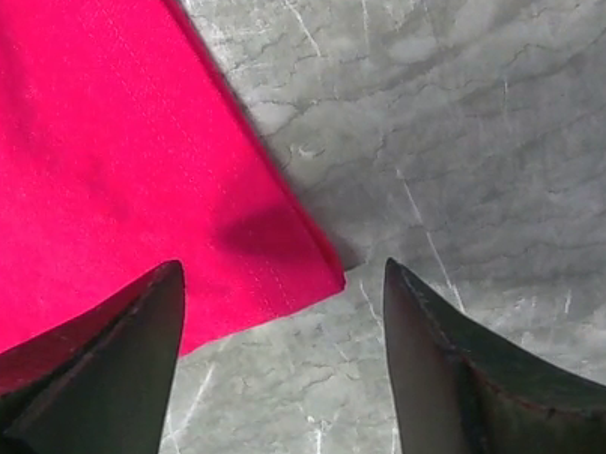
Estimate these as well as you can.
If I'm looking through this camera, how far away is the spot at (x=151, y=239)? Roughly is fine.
7 inches
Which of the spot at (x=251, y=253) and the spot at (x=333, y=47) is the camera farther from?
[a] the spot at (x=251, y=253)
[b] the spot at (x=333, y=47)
a
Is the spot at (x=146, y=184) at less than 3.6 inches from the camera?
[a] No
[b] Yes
a
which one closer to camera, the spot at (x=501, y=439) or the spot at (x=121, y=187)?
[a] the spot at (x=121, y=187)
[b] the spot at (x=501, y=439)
b
